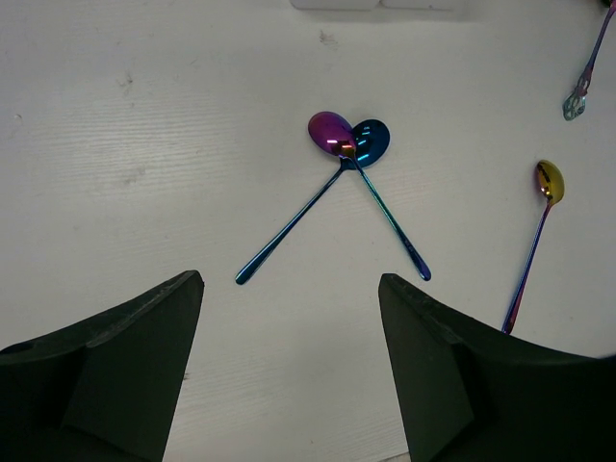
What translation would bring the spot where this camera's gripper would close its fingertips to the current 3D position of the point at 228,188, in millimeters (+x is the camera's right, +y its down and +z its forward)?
(-66, -63, 206)

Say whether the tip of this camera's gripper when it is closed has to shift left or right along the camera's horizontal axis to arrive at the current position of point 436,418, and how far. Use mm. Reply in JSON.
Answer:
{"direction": "right", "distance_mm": 36}

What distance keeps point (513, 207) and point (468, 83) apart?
147 mm

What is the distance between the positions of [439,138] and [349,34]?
14.2cm

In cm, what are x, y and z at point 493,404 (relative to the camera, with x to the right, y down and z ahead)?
(3.1, 2.7, 6.1)

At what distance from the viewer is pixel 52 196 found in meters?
0.323

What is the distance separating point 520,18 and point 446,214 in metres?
0.243

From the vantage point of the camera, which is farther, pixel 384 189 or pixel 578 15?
pixel 578 15

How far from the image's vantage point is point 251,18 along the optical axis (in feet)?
1.178

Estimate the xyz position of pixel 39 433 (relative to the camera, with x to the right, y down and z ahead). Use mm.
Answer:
(-45, 33, 63)

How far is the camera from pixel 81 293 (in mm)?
328

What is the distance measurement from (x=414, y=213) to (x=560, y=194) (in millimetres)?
174

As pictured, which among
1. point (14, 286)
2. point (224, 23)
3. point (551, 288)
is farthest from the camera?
point (551, 288)

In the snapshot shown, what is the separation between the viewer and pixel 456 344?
78mm

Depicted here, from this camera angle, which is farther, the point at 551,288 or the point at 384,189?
the point at 551,288

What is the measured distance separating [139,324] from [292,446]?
333 millimetres

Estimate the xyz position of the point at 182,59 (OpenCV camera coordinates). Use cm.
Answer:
(-11.3, -16.5, 34.6)

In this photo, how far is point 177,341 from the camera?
0.123 metres

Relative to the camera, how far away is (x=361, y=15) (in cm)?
38.3

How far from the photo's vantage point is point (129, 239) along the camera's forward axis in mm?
337

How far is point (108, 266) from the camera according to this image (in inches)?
13.11

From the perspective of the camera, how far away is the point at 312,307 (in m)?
0.373

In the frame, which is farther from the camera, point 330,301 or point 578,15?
point 578,15

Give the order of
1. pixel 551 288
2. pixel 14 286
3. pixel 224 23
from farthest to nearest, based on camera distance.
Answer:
1. pixel 551 288
2. pixel 224 23
3. pixel 14 286

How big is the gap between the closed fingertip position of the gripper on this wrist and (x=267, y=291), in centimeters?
21.9

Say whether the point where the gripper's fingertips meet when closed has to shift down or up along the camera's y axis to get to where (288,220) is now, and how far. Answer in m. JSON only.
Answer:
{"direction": "up", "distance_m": 0.032}

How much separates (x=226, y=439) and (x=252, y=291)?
14.4 cm
